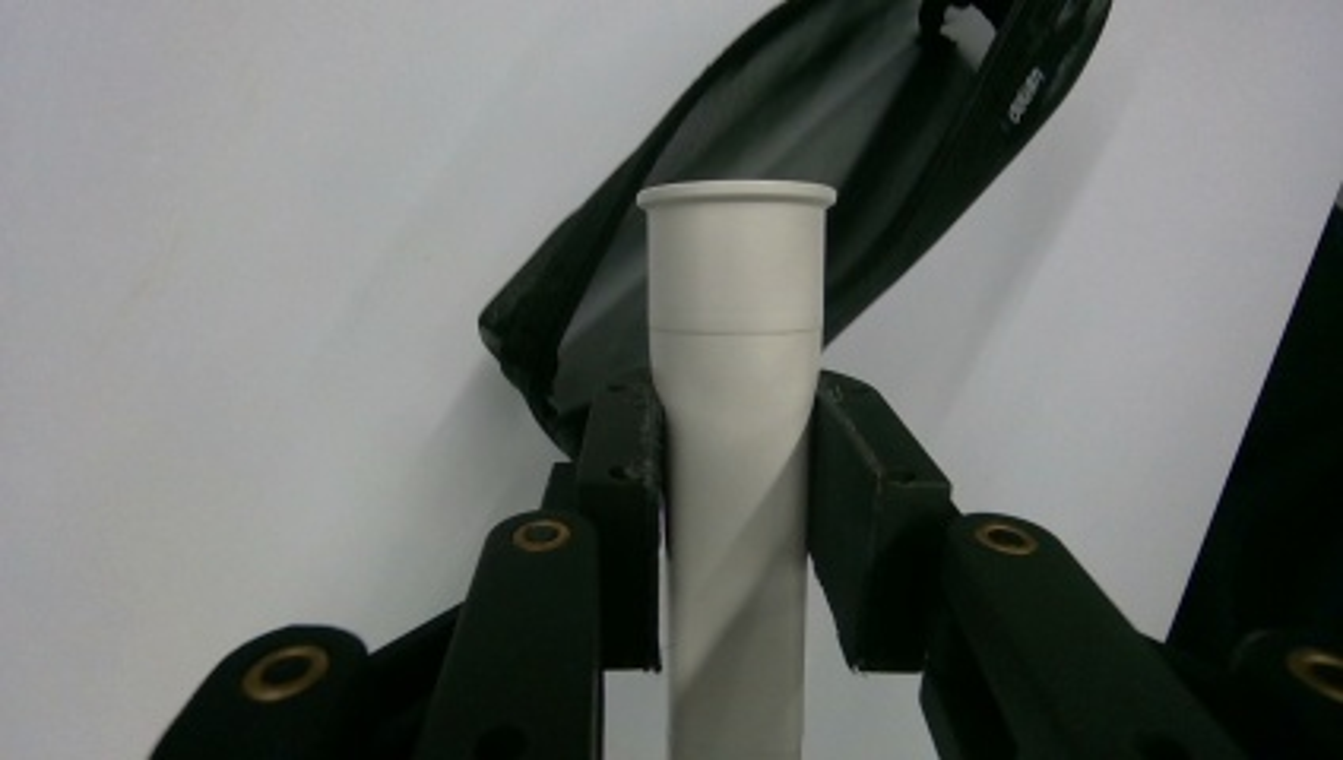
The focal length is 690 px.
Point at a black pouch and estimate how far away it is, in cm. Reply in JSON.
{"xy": [878, 99], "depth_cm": 25.1}
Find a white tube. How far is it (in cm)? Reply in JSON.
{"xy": [733, 229], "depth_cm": 8.6}
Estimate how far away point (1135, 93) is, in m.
0.247
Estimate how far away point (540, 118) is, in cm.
25.7
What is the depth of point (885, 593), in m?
0.076
